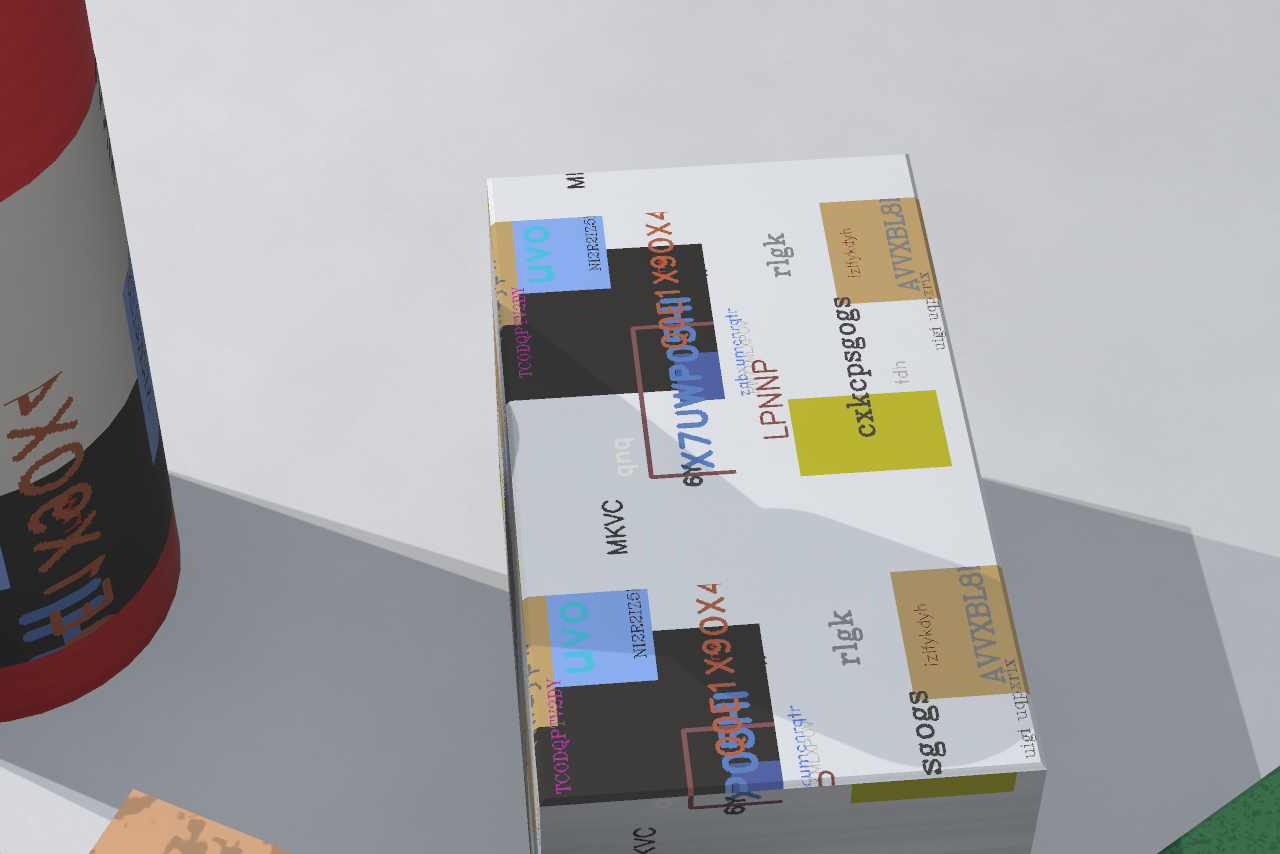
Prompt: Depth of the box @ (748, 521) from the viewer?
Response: approx. 43.3 cm

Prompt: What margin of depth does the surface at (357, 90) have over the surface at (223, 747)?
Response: approx. 11.1 cm

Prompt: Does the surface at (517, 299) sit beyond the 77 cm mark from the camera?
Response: no

